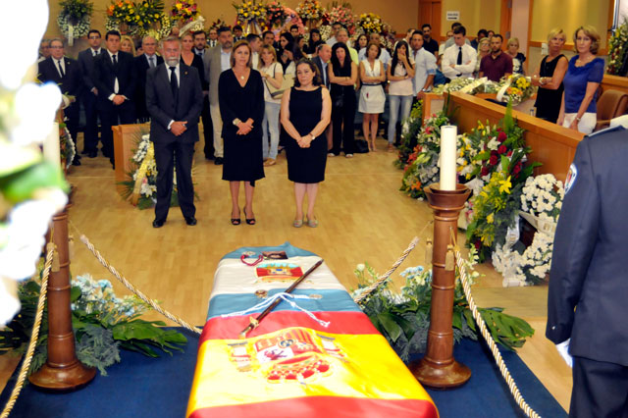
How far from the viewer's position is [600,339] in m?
2.05

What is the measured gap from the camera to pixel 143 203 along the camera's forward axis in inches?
292

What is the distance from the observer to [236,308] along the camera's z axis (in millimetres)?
3043

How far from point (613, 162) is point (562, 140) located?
312cm

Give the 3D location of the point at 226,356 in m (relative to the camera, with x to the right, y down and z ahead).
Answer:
(-0.30, 0.50, 2.54)

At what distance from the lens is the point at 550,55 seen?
311 inches

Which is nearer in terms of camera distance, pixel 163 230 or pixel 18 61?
pixel 18 61

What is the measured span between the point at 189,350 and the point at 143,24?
8.94m

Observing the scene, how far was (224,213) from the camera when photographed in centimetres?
719

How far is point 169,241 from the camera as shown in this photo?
20.3ft

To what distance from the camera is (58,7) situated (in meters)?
16.6

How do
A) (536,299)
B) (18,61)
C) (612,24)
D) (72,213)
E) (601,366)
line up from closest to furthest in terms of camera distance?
(18,61) < (601,366) < (536,299) < (72,213) < (612,24)

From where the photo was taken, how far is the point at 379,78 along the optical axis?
10398 mm

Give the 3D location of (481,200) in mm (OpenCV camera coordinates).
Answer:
(1245, -62, 5566)

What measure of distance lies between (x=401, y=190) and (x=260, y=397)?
6075 millimetres

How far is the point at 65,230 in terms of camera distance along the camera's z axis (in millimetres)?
3195

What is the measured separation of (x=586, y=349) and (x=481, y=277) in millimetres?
3237

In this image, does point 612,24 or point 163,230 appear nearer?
point 163,230

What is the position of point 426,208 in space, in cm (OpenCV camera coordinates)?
(111, 0, 741)

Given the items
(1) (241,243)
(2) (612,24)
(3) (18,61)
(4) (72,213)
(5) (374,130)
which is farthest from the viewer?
(2) (612,24)

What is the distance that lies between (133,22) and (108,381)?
30.5 feet

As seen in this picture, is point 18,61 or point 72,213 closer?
point 18,61

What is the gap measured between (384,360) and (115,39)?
294 inches
